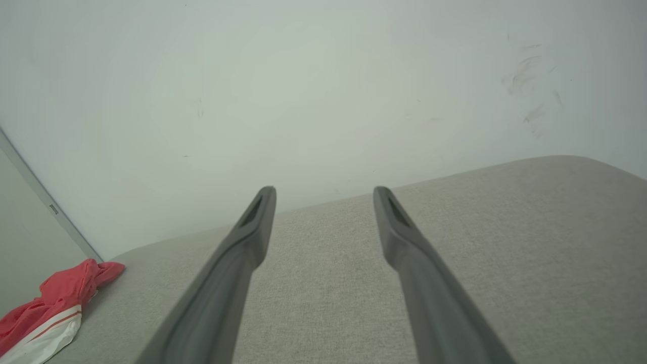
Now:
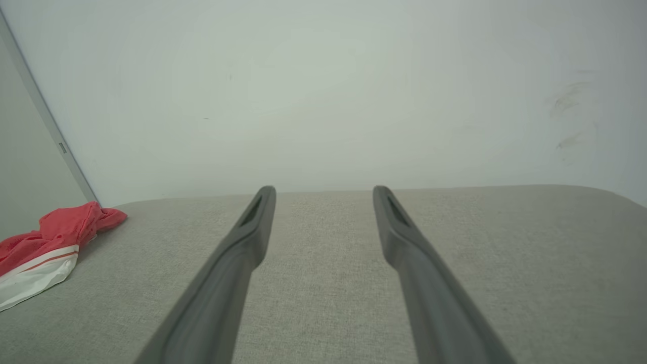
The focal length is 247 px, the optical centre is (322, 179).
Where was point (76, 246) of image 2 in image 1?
[78, 306]
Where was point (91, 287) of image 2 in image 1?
[98, 343]
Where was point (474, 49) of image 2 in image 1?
[424, 46]
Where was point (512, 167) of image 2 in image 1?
[485, 148]
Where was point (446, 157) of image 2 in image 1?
[421, 151]
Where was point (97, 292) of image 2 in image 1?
[104, 347]
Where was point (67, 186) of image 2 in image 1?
[64, 246]
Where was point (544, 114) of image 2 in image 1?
[504, 93]
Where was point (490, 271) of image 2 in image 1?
[465, 259]
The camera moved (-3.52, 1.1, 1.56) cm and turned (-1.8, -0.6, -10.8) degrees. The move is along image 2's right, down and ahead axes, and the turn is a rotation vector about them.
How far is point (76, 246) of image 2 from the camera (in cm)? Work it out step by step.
Match in image 1: (78, 306)
Lens distortion: too large to triangulate
Depth by eye ≈ 38.1 cm
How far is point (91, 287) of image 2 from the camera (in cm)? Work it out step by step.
Match in image 1: (98, 343)
Lens distortion: too large to triangulate
Depth by eye ≈ 32.3 cm
